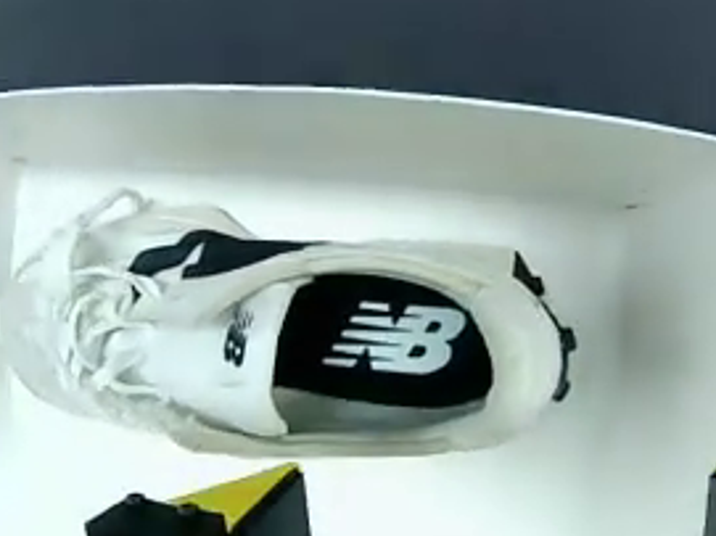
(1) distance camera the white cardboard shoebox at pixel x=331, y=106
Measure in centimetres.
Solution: 14.8 centimetres
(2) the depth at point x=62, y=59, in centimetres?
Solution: 31.5 centimetres
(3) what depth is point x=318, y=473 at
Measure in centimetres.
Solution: 27.9 centimetres
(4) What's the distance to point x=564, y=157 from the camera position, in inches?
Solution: 6.7 inches
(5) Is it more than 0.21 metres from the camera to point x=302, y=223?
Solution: Yep
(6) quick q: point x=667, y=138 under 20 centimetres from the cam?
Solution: Yep
